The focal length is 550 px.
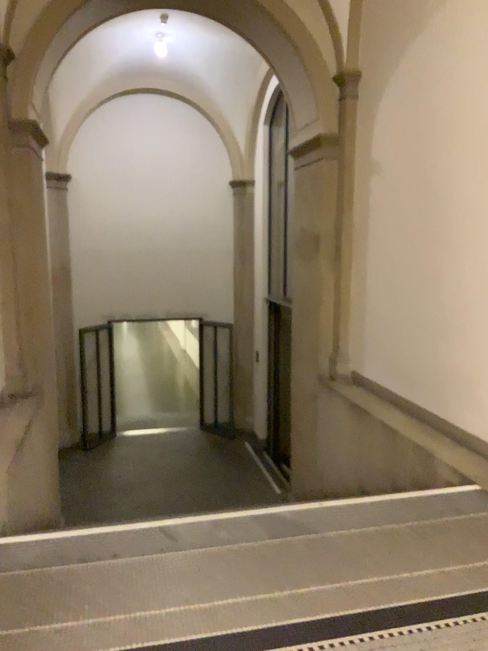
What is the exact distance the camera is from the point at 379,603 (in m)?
2.26

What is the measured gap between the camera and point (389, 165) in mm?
4938

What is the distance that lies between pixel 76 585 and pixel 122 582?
7.7 inches

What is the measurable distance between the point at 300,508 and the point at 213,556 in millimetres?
655

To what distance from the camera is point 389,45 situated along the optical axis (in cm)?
491

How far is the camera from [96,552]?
2625 mm

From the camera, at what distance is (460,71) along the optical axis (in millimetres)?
3857

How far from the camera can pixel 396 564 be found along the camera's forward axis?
99.6 inches

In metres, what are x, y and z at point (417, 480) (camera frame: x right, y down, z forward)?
(1.30, 1.19, 4.15)

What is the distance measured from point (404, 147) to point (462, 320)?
1.67 m

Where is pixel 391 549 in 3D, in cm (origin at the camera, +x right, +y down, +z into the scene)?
(71, 110, 266)

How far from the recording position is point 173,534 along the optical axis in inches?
108

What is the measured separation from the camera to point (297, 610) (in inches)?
87.0

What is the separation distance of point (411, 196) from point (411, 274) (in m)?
0.65

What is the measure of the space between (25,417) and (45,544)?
1.89 meters

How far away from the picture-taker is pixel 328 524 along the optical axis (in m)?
2.90

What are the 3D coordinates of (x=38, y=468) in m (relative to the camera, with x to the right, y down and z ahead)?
(-1.57, 1.09, 4.14)
